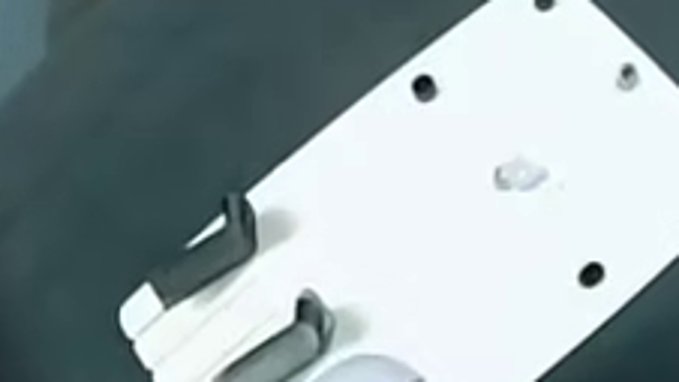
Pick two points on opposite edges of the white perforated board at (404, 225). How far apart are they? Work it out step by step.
Actual span ≈ 15.9 cm
Opposite edges: (324, 131), (536, 380)
Span in the image = √((536 - 324)² + (380 - 131)²) = 327 px
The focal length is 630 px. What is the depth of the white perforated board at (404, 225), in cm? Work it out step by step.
Depth = focal length · actual span / span in the image = 630 · 15.9 / 327 = 30.6 cm
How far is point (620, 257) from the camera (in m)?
0.284
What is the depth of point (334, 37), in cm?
33.1
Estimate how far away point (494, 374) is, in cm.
28.2
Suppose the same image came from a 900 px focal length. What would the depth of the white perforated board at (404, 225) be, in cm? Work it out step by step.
Depth = focal length · actual span / span in the image = 900 · 15.9 / 327 = 43.8 cm
